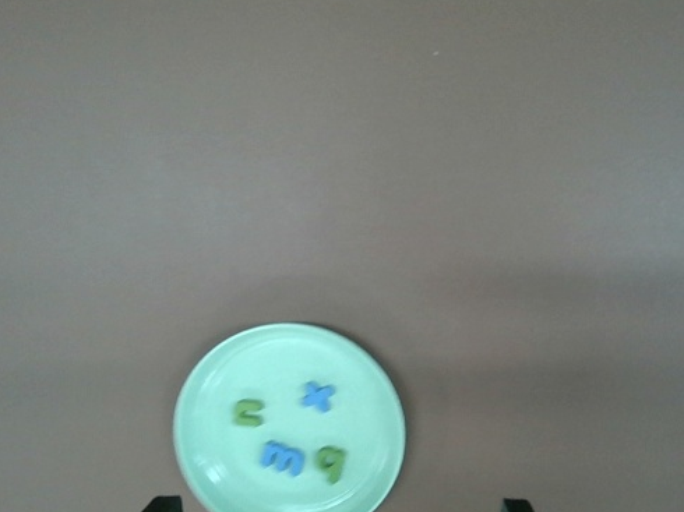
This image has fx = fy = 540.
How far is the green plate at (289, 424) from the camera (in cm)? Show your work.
True size ≈ 20.0 cm
Opposite edges: (175, 433), (404, 433)
Size in the image = 404 - 175 = 229 px
Depth = focal length * true size / size in the image = 540 * 20.0 / 229 = 47.2 cm
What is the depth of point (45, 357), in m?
0.490
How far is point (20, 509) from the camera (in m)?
0.513
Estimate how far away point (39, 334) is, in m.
0.486
